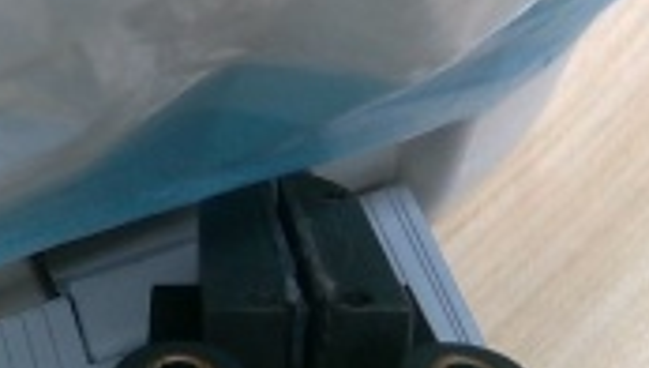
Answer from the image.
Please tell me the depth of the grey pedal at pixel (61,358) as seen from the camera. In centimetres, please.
About 8.9 centimetres.

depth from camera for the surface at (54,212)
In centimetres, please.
About 6.8 centimetres.

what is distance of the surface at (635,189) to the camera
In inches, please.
About 5.8 inches.

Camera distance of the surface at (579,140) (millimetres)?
About 153 millimetres.

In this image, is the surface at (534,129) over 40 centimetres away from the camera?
No.

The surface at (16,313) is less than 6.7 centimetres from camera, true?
No.

